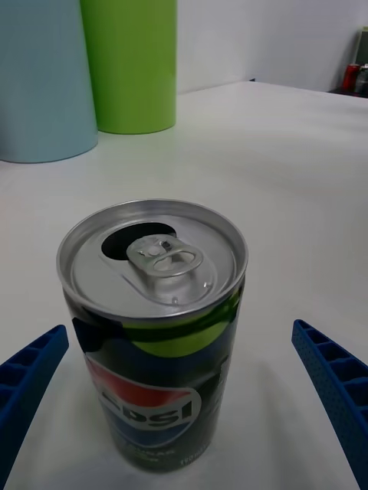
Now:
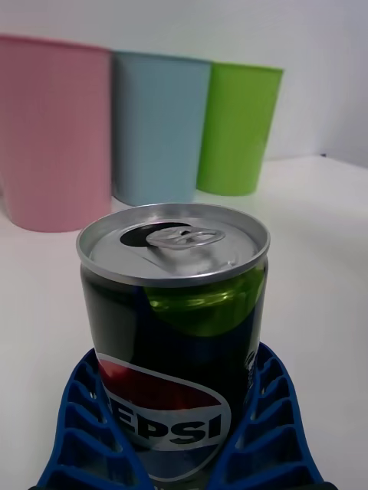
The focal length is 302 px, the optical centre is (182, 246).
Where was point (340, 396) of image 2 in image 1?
[277, 361]
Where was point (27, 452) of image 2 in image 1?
out of view
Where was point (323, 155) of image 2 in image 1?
[252, 79]
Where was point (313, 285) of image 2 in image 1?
[240, 221]
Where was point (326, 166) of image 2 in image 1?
[254, 91]
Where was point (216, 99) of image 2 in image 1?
[94, 1]
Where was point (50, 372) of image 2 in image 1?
out of view
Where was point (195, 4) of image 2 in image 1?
out of view
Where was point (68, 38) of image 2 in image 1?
out of view
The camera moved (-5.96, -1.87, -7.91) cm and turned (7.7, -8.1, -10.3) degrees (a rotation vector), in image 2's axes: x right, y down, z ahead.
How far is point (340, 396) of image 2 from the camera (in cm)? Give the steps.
Same point in image 1: (277, 361)
Lens distortion: small
With the camera's turn undone = (277, 361) rotated by (-7.7, 8.1, 10.3) degrees = (305, 440)
Disparity in y = 440 - 396 = 44 px
Pixels from centre = 440 - 246 = 194 px
Depth = (focal length * move down - pixels from centre * move ahead) / disparity = (302 * (-1.87) - 194 * (-7.91)) / 44 = (-564.74 - (-1534.54)) / 44 = 969.8 / 44 = 22.0 cm
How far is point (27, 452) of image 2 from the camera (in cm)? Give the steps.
Same point in image 1: out of view, so can't triangulate
Depth ≈ 17.8 cm
